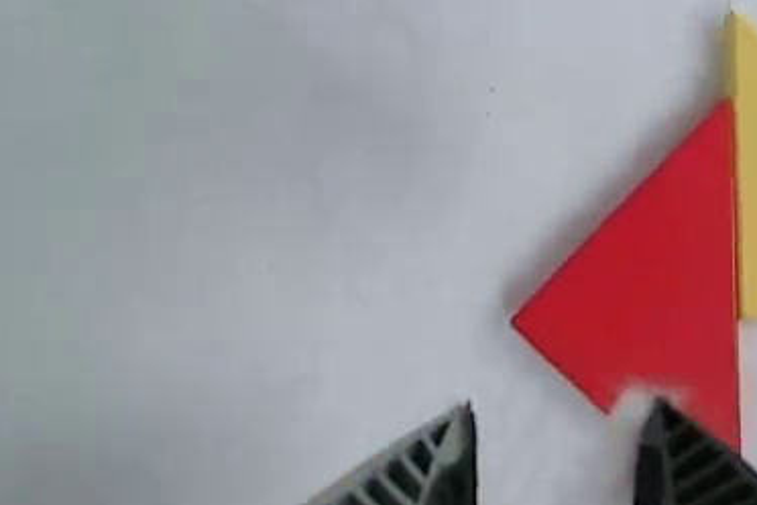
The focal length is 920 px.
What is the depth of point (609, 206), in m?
0.192
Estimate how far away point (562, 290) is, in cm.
19.0
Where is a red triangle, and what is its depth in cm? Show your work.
Pixel: (642, 306)
Endpoints: (549, 279), (732, 275)
Size in pixels = sqrt((732 - 549)^2 + (279 - 275)^2) = 183 px
Actual size ≈ 3.7 cm
Distance from the camera = focal length * actual size / size in pixels = 920 * 3.7 / 183 = 18.6 cm
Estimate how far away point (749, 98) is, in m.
0.187
